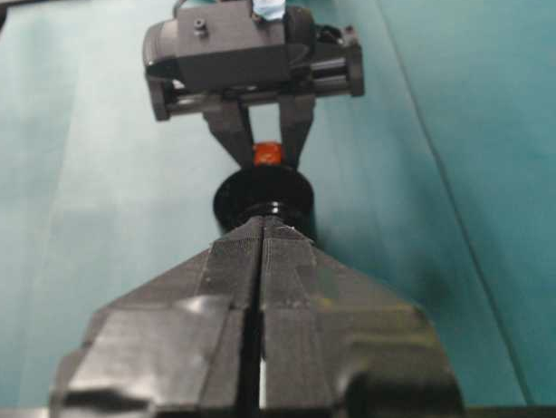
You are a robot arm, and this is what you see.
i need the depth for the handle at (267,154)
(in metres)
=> The depth is 0.428 m.
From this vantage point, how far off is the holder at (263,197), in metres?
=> Roughly 0.435 m.
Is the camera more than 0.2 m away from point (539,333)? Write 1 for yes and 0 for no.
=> 1
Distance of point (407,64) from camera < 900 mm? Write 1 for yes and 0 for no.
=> 1
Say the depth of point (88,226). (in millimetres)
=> That's 490 mm.
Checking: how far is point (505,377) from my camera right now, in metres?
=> Around 0.358 m.
